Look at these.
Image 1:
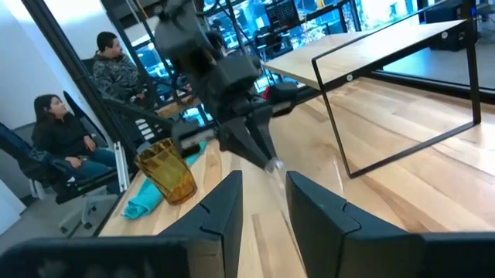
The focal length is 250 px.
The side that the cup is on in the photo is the left.
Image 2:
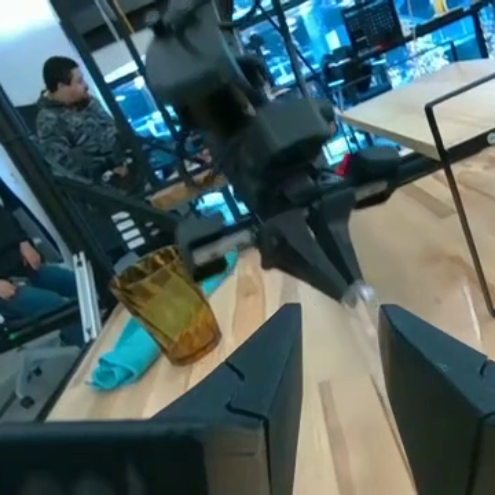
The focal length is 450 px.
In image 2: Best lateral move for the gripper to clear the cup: right.
